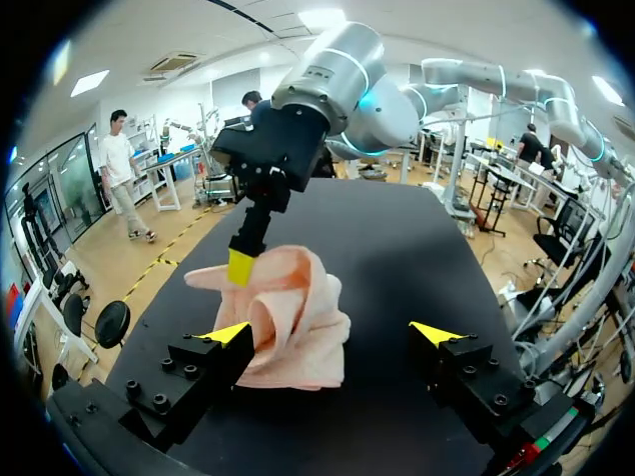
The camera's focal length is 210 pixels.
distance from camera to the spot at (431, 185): 2.48 m
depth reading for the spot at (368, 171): 2.28 m
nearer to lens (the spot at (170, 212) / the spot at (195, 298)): the spot at (195, 298)
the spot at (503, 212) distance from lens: 2.19 m
